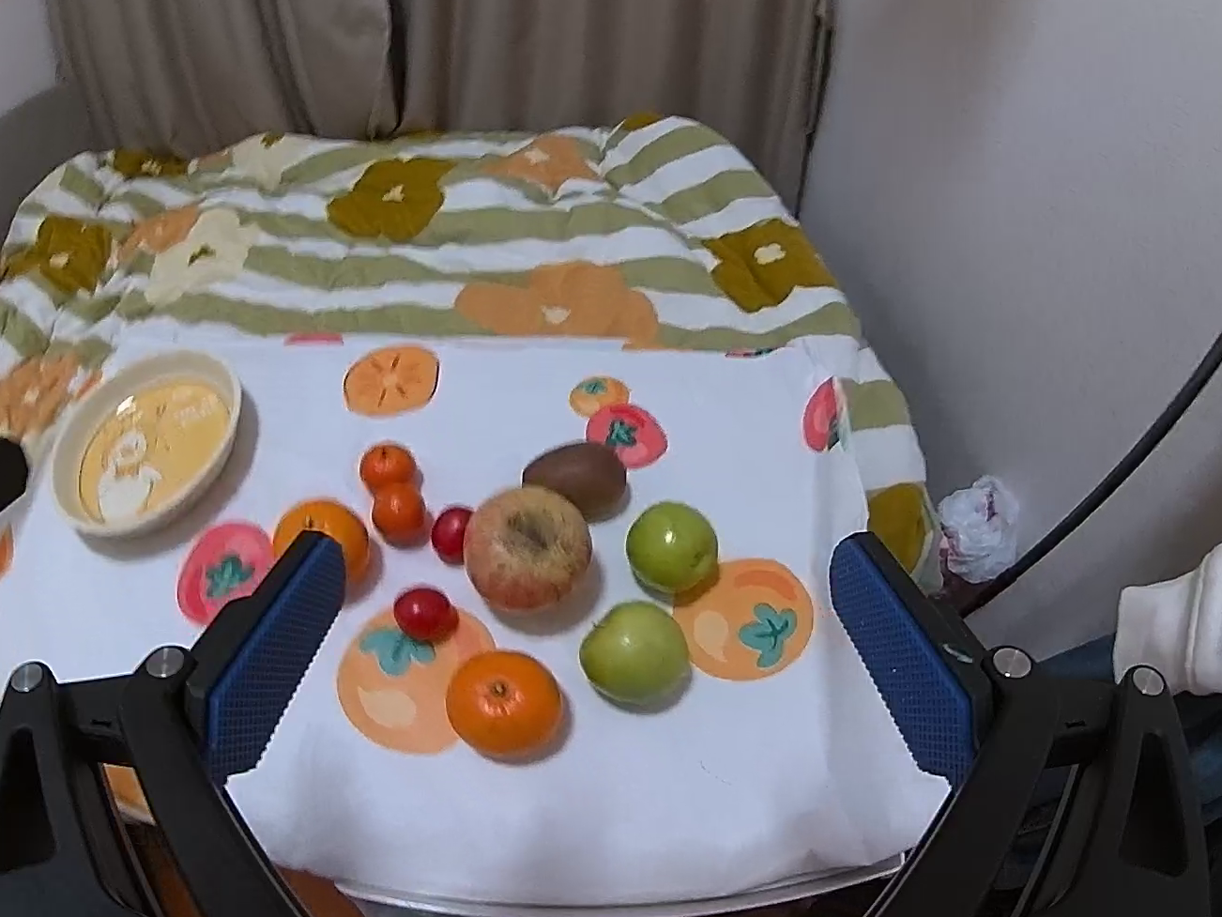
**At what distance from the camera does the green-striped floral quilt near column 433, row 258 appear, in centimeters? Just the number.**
91.1

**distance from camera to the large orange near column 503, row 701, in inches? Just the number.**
9.5

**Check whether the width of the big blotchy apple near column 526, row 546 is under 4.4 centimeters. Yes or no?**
no

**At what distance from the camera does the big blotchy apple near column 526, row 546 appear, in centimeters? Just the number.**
28.9

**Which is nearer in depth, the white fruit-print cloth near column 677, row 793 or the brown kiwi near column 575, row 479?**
white fruit-print cloth

